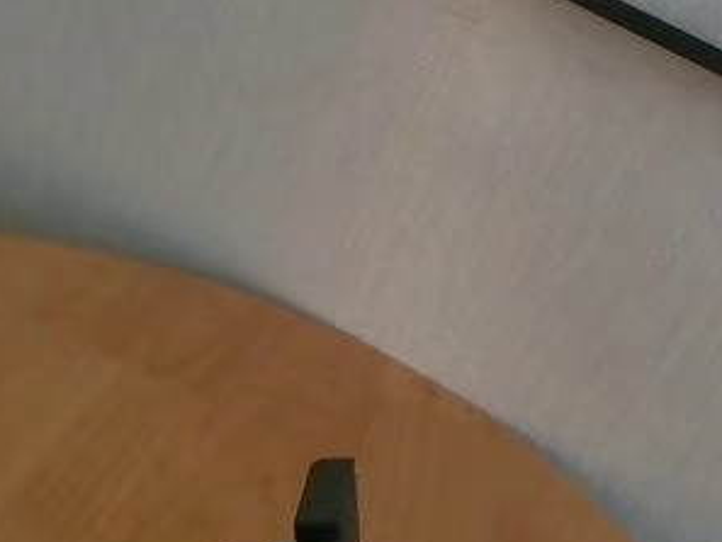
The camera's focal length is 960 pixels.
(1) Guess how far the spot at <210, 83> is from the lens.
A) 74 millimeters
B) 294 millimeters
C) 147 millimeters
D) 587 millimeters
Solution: D
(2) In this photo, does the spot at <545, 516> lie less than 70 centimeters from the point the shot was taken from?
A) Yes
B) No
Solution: A
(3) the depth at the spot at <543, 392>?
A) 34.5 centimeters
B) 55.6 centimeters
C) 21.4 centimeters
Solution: B
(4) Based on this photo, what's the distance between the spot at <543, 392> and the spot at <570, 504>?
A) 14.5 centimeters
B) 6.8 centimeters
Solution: B
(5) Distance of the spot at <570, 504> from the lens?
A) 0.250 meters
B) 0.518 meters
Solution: B
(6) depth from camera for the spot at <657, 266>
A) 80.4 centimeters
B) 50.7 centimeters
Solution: B
